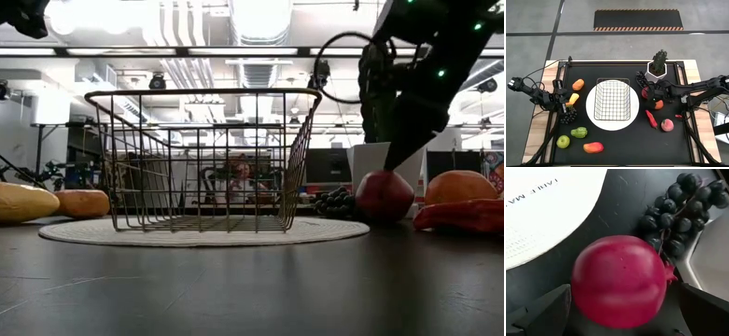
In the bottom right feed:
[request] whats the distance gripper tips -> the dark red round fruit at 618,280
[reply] 10 mm
